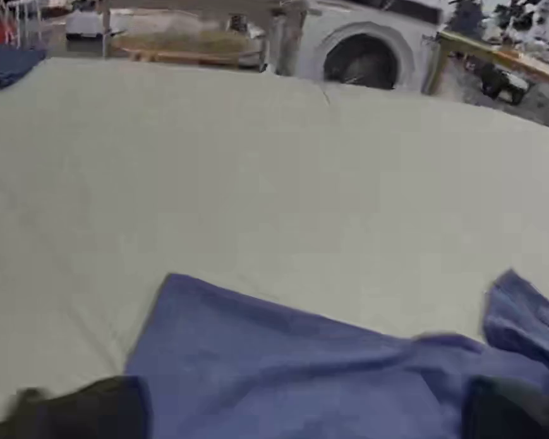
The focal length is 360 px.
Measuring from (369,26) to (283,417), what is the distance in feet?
4.799

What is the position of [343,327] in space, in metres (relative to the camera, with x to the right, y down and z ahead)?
(0.065, 0.103, 0.327)

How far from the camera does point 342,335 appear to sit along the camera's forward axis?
0.320 m

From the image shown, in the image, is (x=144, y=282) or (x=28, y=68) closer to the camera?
(x=144, y=282)

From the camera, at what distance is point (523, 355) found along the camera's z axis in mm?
318

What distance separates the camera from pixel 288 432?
243 millimetres

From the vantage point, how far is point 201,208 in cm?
42.7

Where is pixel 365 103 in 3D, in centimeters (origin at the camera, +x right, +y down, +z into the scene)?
(22.5, -29.1, 84.8)

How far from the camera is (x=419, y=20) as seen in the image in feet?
4.223

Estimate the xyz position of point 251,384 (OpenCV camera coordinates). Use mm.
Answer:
(-20, 132, 269)

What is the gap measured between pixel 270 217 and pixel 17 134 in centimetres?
43.4

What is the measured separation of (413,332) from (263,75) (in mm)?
773

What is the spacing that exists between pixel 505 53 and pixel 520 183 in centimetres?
125.7

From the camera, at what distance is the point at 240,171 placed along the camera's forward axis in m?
0.507

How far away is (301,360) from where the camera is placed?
0.964 ft

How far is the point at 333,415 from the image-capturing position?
0.258m

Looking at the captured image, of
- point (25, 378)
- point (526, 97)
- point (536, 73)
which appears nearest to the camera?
point (25, 378)

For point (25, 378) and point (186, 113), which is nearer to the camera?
point (25, 378)

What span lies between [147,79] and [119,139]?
11.98 inches

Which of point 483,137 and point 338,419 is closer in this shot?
point 338,419

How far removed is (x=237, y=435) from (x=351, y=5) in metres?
1.460

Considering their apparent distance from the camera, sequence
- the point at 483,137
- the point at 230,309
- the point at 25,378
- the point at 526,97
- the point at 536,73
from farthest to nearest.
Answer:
the point at 526,97 → the point at 536,73 → the point at 483,137 → the point at 230,309 → the point at 25,378

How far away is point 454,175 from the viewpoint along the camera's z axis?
2.023 ft
